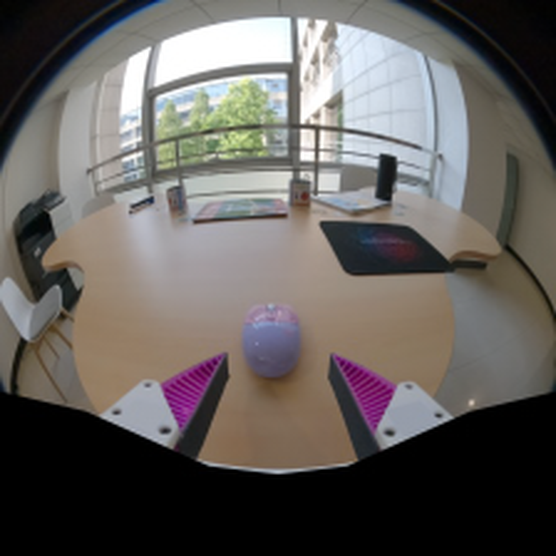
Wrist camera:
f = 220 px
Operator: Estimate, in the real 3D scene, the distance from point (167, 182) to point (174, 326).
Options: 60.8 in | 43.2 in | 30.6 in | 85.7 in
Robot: 85.7 in
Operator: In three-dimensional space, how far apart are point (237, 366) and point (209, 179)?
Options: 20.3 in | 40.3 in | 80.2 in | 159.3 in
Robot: 80.2 in
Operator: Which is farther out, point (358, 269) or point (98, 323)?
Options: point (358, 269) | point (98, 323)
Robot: point (358, 269)
